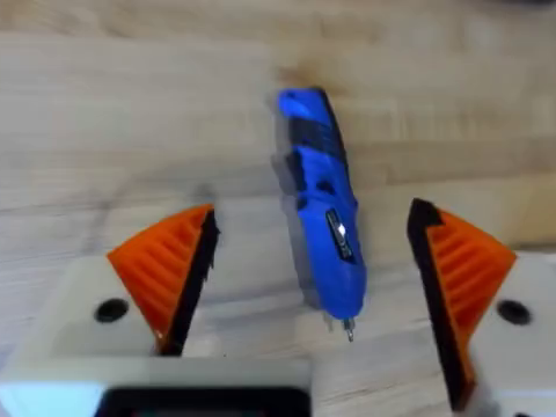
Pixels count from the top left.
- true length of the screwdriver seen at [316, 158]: 8.6 in
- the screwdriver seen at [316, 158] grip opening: 1.9 in
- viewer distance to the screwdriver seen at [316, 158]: 13.9 in
